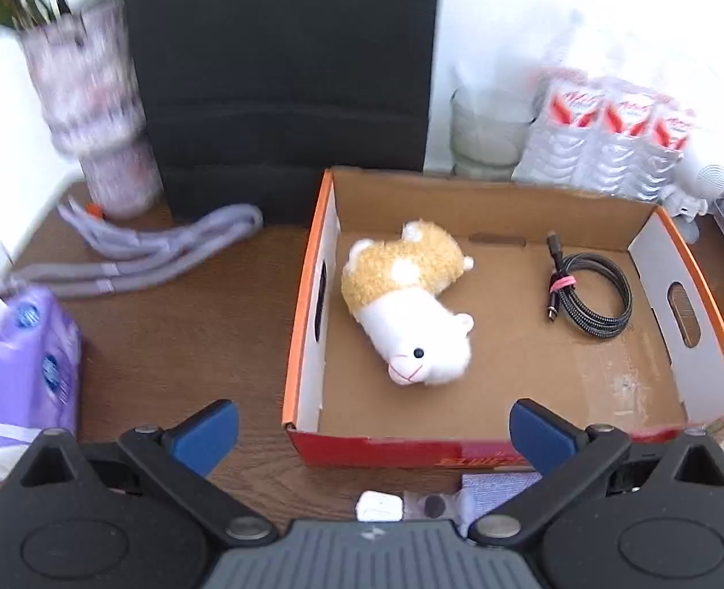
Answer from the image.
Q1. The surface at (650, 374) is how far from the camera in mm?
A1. 306

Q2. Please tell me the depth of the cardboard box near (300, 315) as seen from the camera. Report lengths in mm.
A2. 257

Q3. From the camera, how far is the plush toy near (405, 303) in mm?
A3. 291

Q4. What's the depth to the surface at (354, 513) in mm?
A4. 250

